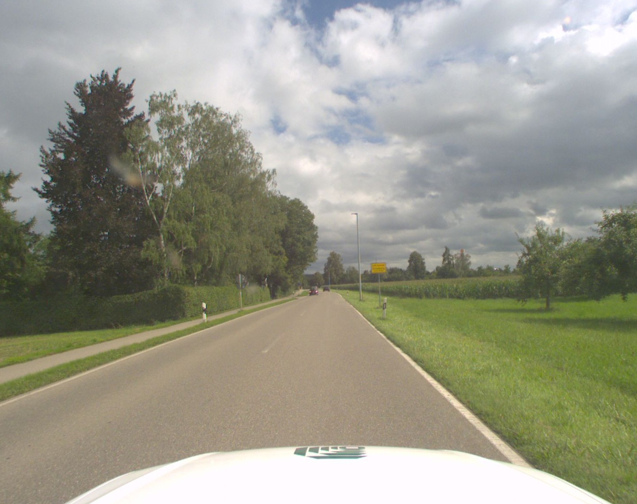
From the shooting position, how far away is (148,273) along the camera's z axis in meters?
33.1

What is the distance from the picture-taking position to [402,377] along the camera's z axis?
694cm

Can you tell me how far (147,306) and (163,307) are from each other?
1264mm

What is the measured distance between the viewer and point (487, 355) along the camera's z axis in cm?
933

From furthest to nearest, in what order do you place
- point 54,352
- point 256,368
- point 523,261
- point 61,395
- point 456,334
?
1. point 523,261
2. point 54,352
3. point 456,334
4. point 256,368
5. point 61,395

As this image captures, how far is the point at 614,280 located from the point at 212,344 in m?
17.6

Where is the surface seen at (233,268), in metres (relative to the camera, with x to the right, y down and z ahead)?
(-9.27, 1.87, 47.44)

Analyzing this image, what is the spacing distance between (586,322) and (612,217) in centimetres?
486

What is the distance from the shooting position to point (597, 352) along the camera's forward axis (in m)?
8.85

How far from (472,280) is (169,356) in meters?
44.6

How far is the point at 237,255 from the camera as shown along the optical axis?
4149cm

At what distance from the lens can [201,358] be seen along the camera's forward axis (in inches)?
359

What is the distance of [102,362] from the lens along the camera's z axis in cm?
925

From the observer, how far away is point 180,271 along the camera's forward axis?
114 feet

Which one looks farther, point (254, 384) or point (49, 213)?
point (49, 213)

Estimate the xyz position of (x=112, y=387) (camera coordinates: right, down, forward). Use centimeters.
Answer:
(-322, 210, 671)

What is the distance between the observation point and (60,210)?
3743 centimetres

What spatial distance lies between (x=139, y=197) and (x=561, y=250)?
32.5 meters

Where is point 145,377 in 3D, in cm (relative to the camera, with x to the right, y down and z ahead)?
(-302, 216, 746)

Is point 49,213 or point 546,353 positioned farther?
point 49,213

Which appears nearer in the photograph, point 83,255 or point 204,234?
point 83,255

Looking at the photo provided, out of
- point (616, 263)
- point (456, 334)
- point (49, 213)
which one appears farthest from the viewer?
point (49, 213)

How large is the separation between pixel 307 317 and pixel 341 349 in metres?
10.8
